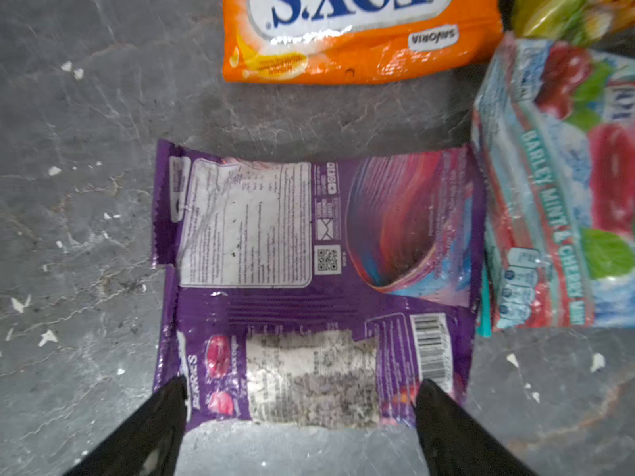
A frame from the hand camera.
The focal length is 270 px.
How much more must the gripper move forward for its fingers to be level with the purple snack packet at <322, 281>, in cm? about 3.5 cm
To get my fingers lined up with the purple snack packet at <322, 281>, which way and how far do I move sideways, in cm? 0.7 cm right
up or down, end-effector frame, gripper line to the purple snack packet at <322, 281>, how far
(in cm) 1.9 cm up
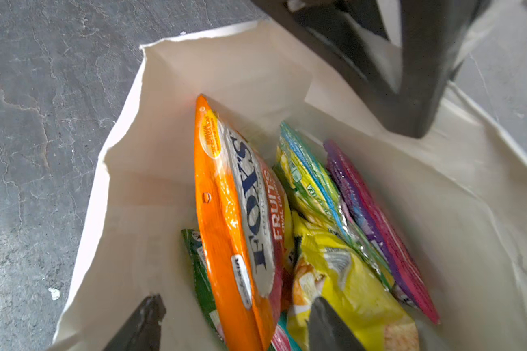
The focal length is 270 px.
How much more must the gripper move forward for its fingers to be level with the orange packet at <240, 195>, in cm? about 3.9 cm
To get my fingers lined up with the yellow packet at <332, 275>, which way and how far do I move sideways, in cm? 5.0 cm right
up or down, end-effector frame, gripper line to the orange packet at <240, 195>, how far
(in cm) 1.7 cm up
